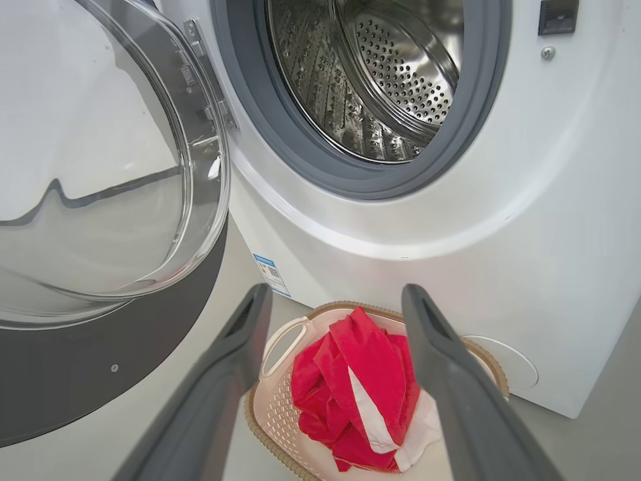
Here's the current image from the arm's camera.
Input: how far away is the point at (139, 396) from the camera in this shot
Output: 62.6 cm
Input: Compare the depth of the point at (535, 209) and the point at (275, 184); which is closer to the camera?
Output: the point at (535, 209)
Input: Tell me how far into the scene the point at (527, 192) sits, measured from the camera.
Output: 27.1 cm
